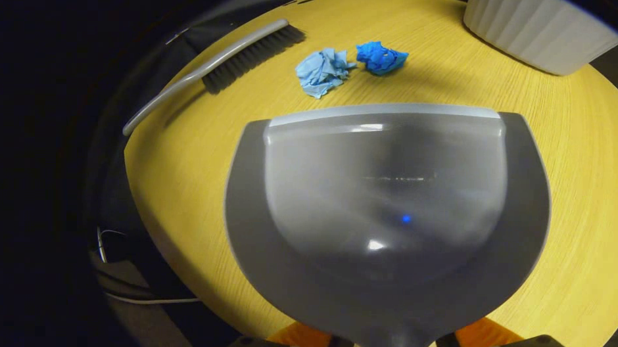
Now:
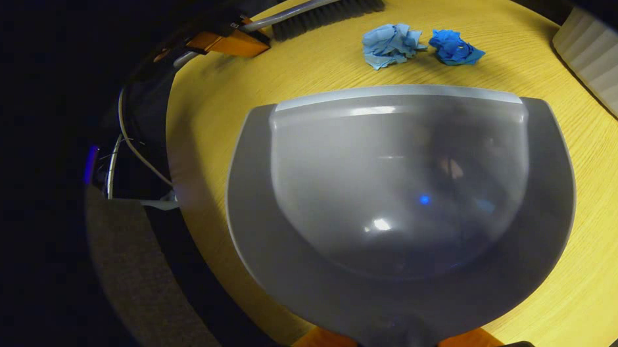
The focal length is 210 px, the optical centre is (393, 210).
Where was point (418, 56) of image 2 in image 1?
[351, 75]
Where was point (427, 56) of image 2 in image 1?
[359, 72]
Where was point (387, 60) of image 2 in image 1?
[325, 87]
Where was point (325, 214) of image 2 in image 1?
[324, 241]
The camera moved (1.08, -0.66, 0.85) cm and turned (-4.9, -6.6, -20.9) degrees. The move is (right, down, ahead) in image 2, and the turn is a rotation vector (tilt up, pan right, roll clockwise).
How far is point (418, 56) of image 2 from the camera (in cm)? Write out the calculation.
Same point in image 1: (351, 75)
Lens distortion: too large to triangulate
Estimated depth ≈ 12.7 cm
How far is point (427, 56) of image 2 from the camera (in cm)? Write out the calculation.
Same point in image 1: (359, 72)
Lens distortion: too large to triangulate
Estimated depth ≈ 12.6 cm
